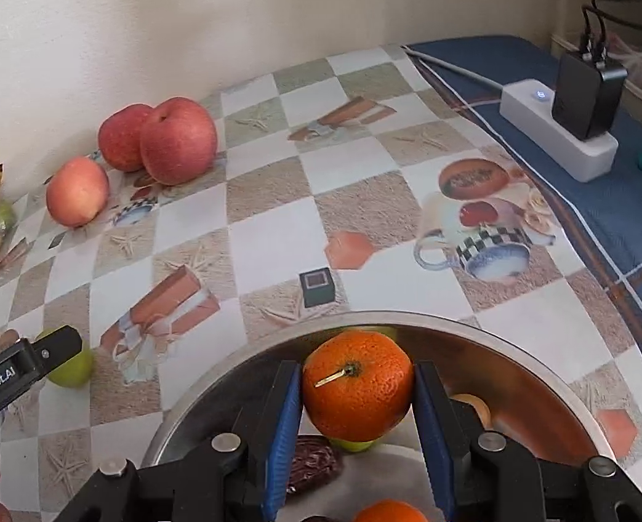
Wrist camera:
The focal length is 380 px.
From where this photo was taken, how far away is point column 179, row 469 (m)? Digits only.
0.073
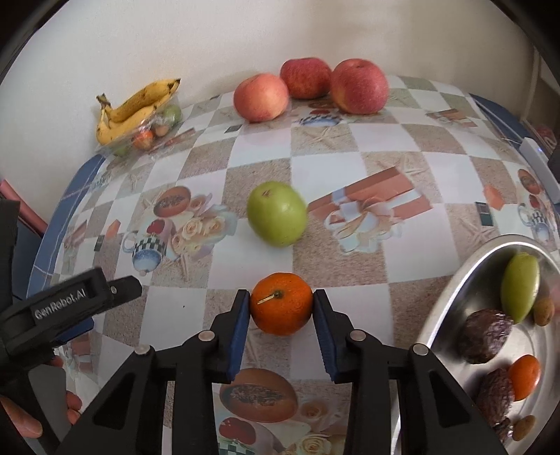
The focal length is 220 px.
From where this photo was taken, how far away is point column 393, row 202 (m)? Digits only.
0.154
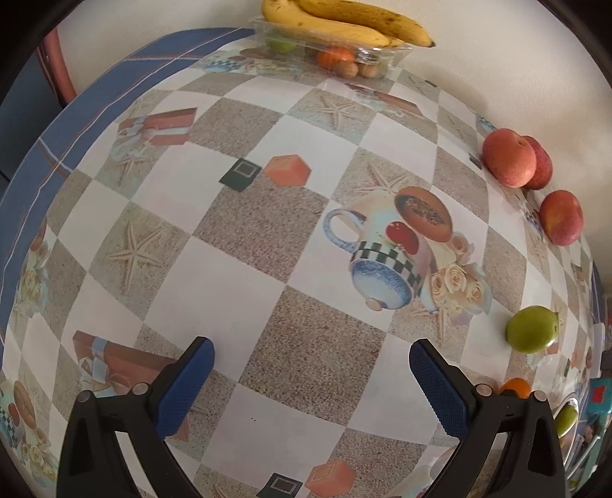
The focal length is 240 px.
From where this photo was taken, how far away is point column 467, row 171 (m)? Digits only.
0.181
